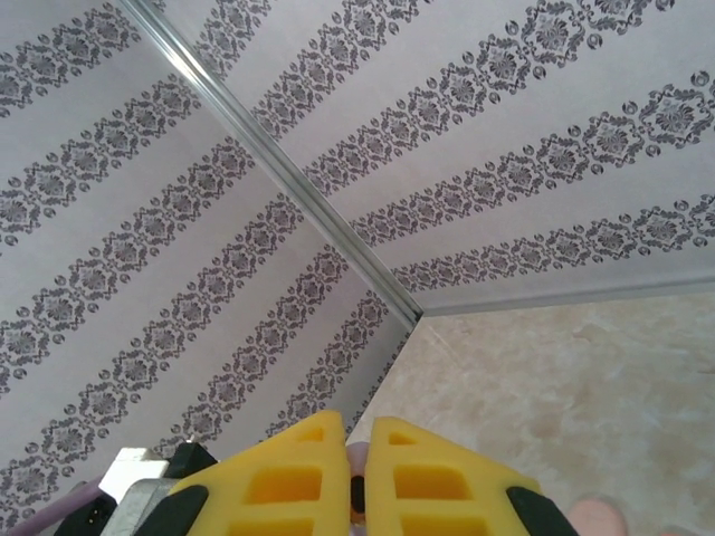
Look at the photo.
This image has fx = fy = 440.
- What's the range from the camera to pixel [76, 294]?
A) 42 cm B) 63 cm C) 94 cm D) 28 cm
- B
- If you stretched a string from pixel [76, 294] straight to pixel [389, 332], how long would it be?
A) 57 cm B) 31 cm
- A
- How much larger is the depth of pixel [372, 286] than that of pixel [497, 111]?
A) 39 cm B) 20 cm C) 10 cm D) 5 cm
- A
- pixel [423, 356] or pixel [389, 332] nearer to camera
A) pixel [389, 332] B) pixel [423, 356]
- B
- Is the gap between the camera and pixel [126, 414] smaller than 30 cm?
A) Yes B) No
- B
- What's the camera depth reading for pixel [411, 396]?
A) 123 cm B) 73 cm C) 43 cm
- B
